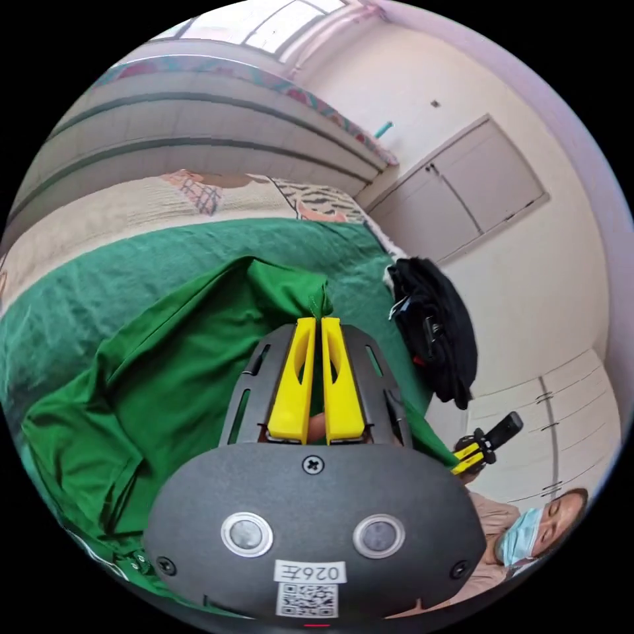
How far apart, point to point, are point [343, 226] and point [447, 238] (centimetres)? about 258 cm
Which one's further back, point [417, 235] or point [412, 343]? point [417, 235]
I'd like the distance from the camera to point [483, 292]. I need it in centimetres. about 231 cm
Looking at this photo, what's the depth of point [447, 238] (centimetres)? about 236 cm
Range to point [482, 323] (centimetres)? about 247 cm
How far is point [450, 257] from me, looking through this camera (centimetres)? about 244 cm
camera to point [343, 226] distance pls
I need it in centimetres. about 85 cm
